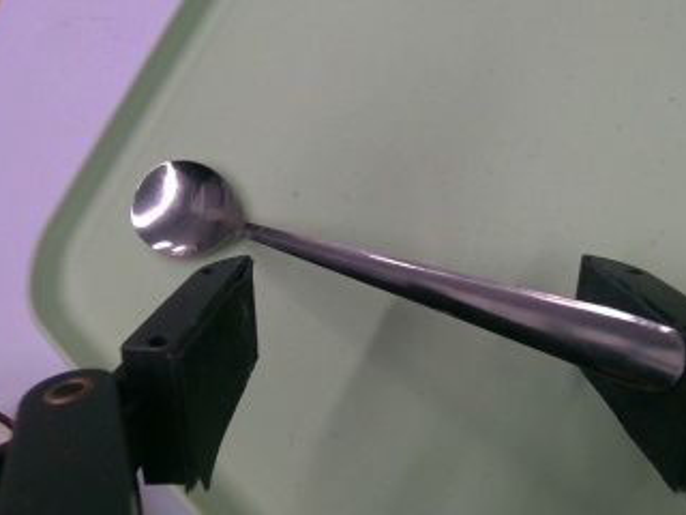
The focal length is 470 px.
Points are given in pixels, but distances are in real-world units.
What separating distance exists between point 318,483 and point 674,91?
141 millimetres

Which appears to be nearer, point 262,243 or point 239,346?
point 239,346

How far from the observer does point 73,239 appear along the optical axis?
8.23 inches

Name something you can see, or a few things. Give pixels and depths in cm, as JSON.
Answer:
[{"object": "shiny steel spoon", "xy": [414, 284], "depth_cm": 8.6}]

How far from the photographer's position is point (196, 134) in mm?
194

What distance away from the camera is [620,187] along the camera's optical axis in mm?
114

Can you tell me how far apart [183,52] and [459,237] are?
15.8 cm

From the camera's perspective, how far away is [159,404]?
0.227ft

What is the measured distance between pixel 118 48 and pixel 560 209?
232 millimetres

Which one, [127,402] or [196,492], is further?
[196,492]

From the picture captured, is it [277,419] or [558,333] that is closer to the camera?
[558,333]

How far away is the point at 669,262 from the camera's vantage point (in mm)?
105

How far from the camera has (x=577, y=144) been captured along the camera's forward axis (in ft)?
0.400

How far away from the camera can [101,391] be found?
6.6 centimetres

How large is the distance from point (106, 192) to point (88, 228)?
1.8 cm

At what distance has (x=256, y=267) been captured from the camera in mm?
161

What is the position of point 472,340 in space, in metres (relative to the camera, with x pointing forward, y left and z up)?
(0.121, -0.034, -0.022)

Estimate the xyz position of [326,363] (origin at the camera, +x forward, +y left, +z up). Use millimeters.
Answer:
(139, 5, -32)
